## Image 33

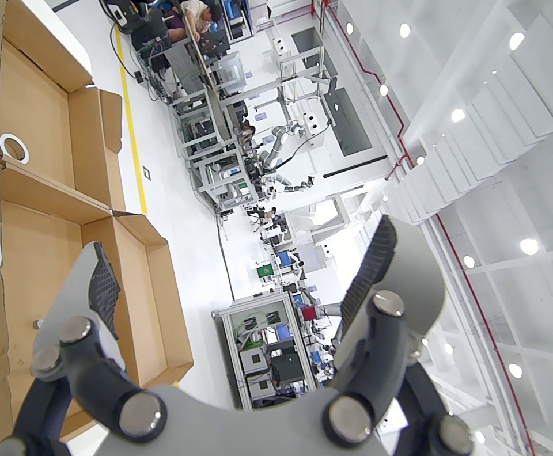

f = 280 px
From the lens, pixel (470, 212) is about 4.50 m away.
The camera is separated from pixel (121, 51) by 2.67 m.
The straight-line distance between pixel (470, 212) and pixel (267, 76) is 4.47 m.
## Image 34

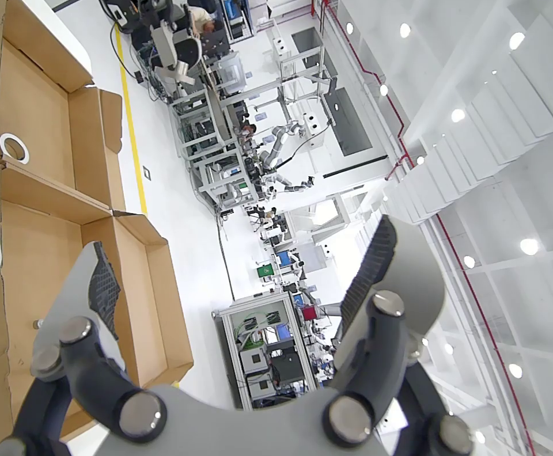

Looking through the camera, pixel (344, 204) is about 6.20 m away.
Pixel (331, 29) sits 5.93 m from the camera.
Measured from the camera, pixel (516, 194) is 3.64 m away.
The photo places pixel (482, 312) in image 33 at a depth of 5.07 m.
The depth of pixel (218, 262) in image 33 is 3.80 m.
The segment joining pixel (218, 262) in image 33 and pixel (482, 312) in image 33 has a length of 4.79 m.
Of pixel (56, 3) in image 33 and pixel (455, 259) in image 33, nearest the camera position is pixel (56, 3) in image 33.
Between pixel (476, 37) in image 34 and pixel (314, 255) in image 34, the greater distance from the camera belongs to pixel (314, 255) in image 34.
